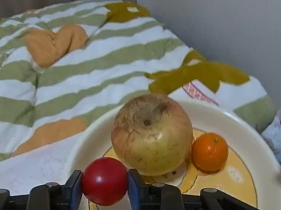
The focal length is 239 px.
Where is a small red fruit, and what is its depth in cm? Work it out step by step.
Pixel: (105, 181)
Endpoints: (104, 156), (104, 206)
Apparent span = 206 − 156 = 50 px
Real span ≈ 3.1 cm
Depth = focal length × real span / apparent span = 239 × 3.1 / 50 = 14.8 cm
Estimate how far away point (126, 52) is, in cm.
68.8
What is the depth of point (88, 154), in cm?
21.7
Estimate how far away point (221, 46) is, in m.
0.753
